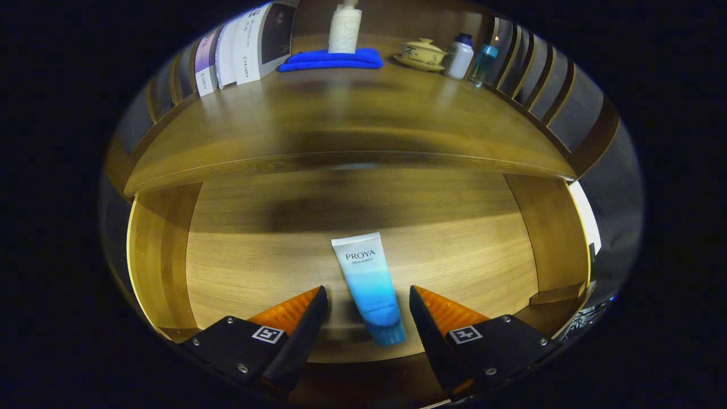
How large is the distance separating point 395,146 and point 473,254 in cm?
17.6

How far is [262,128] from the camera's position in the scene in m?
0.09

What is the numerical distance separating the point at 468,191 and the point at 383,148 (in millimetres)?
193

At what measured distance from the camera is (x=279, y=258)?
0.17 metres

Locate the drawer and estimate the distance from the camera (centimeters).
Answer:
[226,267], 15.3 centimeters

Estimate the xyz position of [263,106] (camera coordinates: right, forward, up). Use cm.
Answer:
(-8.3, 10.7, 9.6)

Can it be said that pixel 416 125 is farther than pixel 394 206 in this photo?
No

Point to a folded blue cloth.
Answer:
(332, 59)

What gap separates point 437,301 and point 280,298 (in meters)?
0.14

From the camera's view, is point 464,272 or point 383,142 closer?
point 383,142

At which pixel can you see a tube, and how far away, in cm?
(369, 287), 14.0 cm

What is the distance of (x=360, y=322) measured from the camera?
0.15 m

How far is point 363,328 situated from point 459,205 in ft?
0.65

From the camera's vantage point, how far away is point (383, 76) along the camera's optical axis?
0.16 m

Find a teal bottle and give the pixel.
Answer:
[483, 63]

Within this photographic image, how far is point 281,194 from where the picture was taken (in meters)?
0.20

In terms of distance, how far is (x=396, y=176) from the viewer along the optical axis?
0.23m

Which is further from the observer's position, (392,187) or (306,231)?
(392,187)

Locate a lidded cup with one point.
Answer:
(421, 54)

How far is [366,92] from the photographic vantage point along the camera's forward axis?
124 mm

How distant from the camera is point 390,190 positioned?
21.8cm

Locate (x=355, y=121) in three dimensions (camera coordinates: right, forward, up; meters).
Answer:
(-0.007, 0.100, 0.062)

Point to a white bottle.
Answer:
[344, 29]
